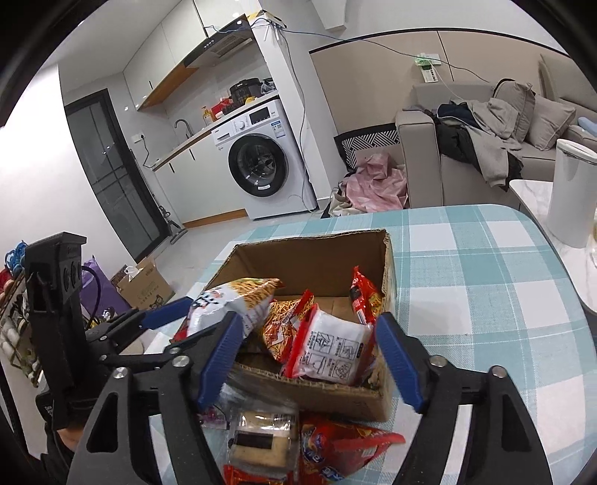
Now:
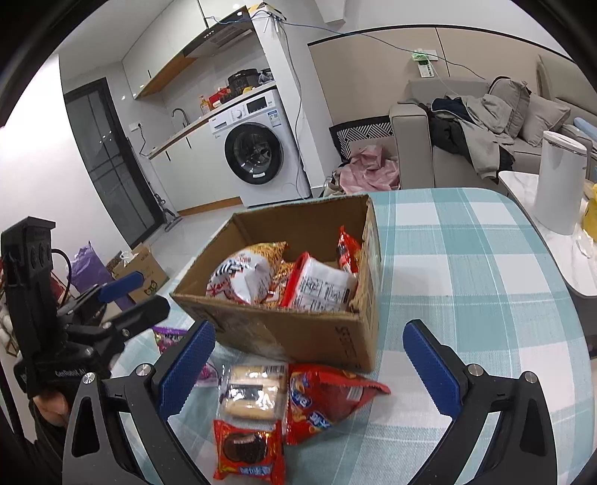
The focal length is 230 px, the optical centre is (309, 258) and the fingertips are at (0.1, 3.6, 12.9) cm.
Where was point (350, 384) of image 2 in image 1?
[364, 447]
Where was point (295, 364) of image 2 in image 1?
[306, 413]
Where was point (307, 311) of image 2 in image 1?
[319, 377]
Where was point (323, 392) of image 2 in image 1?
[337, 456]
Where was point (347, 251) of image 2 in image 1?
[361, 295]
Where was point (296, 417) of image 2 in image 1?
[308, 470]
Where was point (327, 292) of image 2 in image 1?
[338, 348]
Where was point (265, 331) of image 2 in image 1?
[274, 391]
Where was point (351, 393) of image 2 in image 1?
[365, 452]
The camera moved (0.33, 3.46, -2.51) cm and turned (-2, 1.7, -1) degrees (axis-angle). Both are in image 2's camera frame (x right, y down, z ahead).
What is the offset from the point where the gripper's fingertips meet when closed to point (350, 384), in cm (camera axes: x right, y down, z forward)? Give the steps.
Match in image 1: (364, 447)
Lens distortion: too large to triangulate
Depth by eye ≈ 14.4 cm
Right of the camera ≈ 2.9 cm
Down from the camera ≈ 9.0 cm
From the fingertips = (right, down, depth) − fingertips = (2.9, 9.0, 14.4) − (0.1, 3.6, 12.9) = (2.8, 5.4, 1.5) cm
Is that point where the fingertips would close? no
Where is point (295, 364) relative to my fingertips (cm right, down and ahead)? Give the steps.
Match in image 1: (306, 413)
Lens distortion: too large to triangulate
Depth by eye ≈ 21.4 cm
Right of the camera ≈ -1.4 cm
Down from the camera ≈ 10.7 cm
From the fingertips = (right, down, depth) − fingertips = (-1.4, 10.7, 21.4) − (0.1, 3.6, 12.9) = (-1.5, 7.1, 8.5) cm
Is that point where the fingertips would close? no
